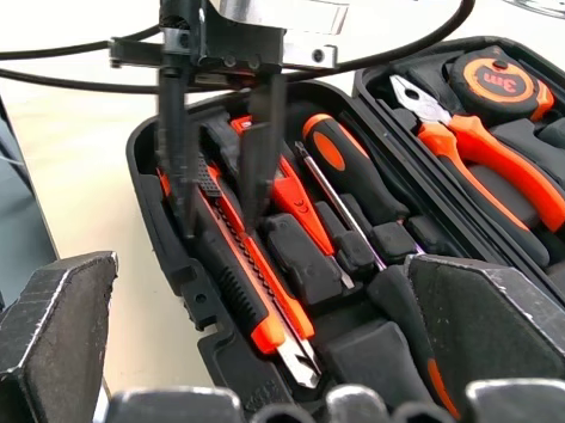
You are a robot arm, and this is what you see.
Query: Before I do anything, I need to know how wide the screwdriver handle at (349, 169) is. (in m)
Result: 0.023 m
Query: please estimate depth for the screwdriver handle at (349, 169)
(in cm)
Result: 25.6 cm
